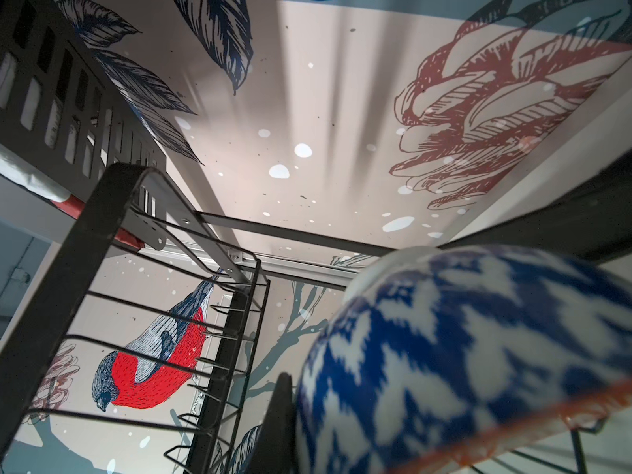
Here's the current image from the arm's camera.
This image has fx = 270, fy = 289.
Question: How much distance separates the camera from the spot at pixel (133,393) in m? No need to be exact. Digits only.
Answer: 0.60

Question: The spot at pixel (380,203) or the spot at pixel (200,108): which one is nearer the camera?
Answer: spot at pixel (200,108)

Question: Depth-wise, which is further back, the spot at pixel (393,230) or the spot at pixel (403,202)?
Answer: spot at pixel (393,230)

